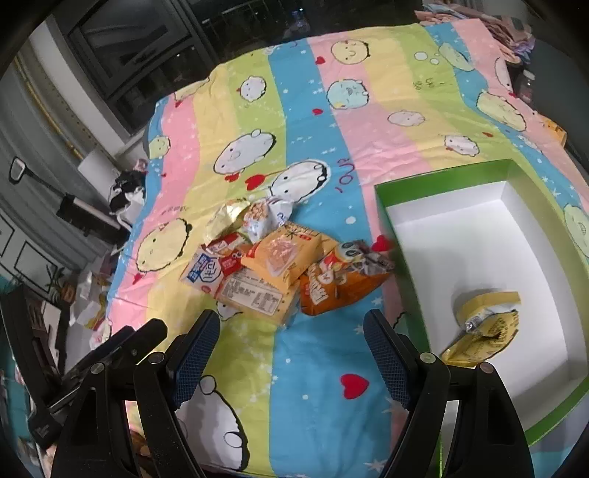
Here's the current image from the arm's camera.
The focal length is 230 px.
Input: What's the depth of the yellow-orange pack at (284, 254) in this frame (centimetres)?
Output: 24.5 centimetres from the camera.
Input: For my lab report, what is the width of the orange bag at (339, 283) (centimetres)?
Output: Around 5.5 centimetres across.
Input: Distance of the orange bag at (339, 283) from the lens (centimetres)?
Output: Depth: 20.4 centimetres.
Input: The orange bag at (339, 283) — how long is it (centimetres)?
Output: Roughly 8.9 centimetres.
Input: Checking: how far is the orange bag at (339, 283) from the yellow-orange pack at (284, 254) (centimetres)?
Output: Around 7.1 centimetres.
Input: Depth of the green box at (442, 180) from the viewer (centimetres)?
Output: 19.9 centimetres, roughly.
